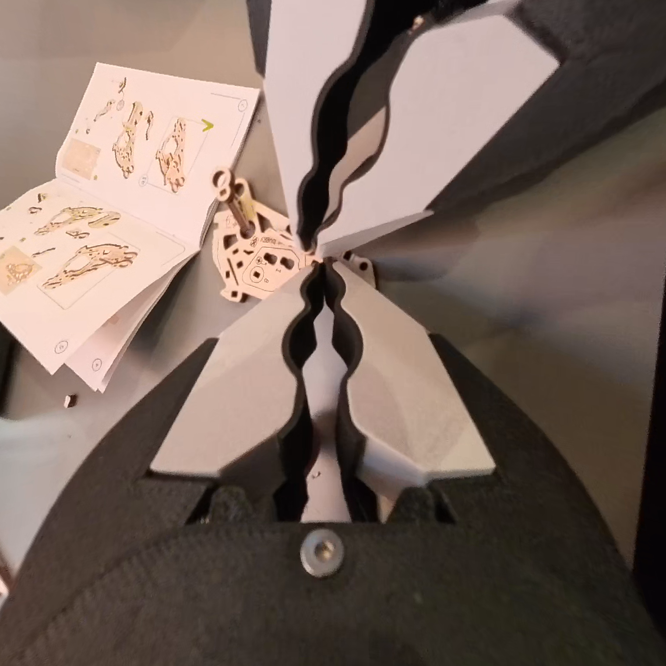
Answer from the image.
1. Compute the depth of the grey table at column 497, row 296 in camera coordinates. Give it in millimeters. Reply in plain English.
The grey table at column 497, row 296 sits 126 millimeters from the camera.
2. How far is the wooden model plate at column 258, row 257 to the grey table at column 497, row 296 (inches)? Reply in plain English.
From the wooden model plate at column 258, row 257 to the grey table at column 497, row 296 it is 4.2 inches.
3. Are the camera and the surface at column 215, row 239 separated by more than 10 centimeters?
yes
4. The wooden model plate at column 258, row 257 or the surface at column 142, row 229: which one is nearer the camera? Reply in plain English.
Between the wooden model plate at column 258, row 257 and the surface at column 142, row 229, the lens is nearest to the wooden model plate at column 258, row 257.
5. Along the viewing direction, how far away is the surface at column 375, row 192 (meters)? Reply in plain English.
The camera is separated from the surface at column 375, row 192 by 0.097 meters.
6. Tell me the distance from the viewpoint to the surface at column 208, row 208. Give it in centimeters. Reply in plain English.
The distance from the camera to the surface at column 208, row 208 is 18.2 centimeters.
